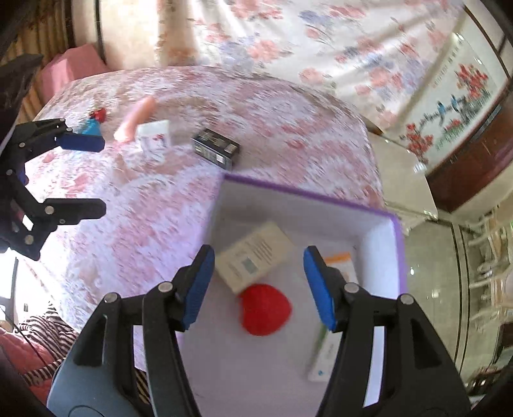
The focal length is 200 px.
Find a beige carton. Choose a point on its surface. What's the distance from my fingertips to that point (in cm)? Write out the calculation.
Where the fingertips would meet: pixel (261, 254), depth ≈ 12.9 cm
Beige carton: pixel (253, 257), depth ≈ 22.3 cm
Ahead = object depth - fingertip depth = 22.3 - 12.9 = 9.4 cm
Right of the fingertips ≈ -0.8 cm
Down from the fingertips ≈ 2.9 cm
Distance = √(ahead² + right² + down²) = √(9.4² + (-0.8)² + 2.9²) = 9.9 cm
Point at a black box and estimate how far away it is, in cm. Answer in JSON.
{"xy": [216, 149], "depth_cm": 31.6}
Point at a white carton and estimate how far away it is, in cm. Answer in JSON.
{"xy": [154, 140], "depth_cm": 32.2}
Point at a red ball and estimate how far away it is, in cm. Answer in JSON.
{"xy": [266, 310], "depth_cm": 20.3}
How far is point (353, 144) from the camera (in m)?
0.456
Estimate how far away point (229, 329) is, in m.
0.218
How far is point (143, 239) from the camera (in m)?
0.259
